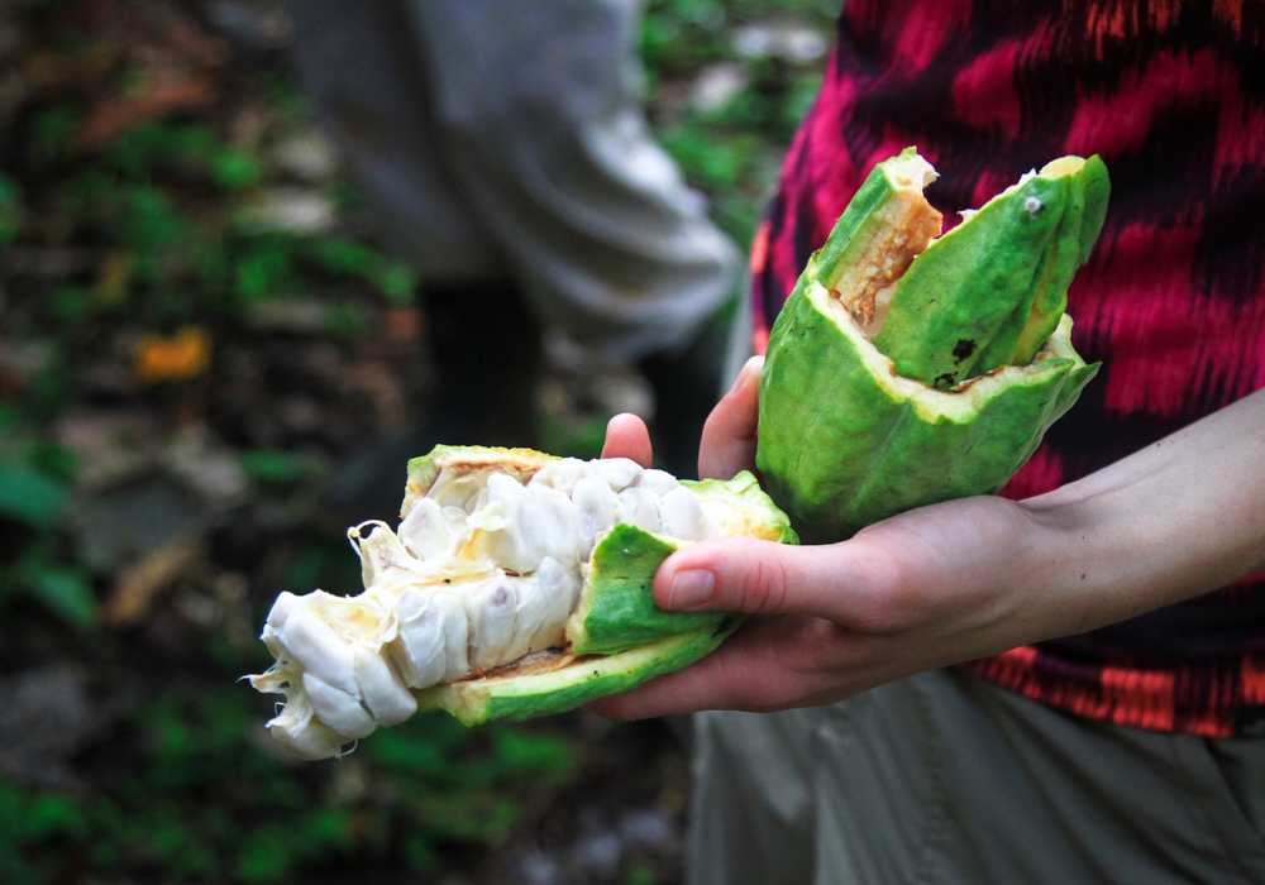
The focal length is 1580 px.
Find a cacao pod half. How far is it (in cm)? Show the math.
Position in the image: (505, 594)
Edge pixels: (254, 685), (767, 500)
Apparent span = sqrt((767 - 254)**2 + (685 - 500)**2) = 545 px
True span ~ 17.0 cm
Distance from the camera = focal length * true span / apparent span = 1580 * 17.0 / 545 = 49.3 cm
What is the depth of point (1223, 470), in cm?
47.1
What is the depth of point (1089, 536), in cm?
47.3
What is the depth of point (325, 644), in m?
0.47
